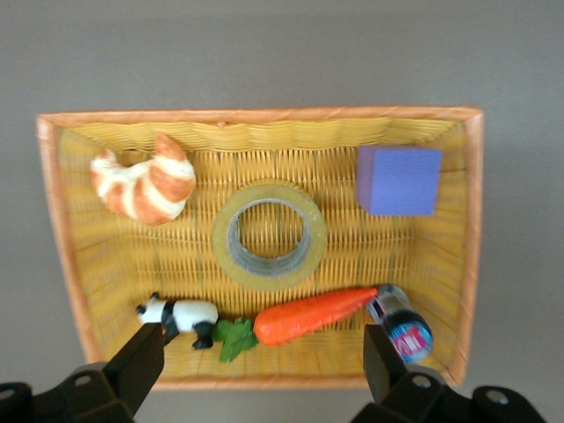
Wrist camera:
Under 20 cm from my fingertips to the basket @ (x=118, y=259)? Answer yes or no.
No
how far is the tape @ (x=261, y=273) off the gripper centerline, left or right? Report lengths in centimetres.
1.4 cm left
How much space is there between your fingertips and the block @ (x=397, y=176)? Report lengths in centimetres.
20.6 cm
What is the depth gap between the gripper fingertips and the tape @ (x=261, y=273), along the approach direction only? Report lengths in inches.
7.4 in
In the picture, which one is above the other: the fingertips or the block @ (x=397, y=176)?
The block @ (x=397, y=176)
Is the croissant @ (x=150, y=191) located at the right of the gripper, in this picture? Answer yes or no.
No
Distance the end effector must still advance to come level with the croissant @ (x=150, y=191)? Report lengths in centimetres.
16.7 cm
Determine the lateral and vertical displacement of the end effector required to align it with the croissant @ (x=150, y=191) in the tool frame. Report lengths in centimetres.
11.8 cm left and 7.0 cm up
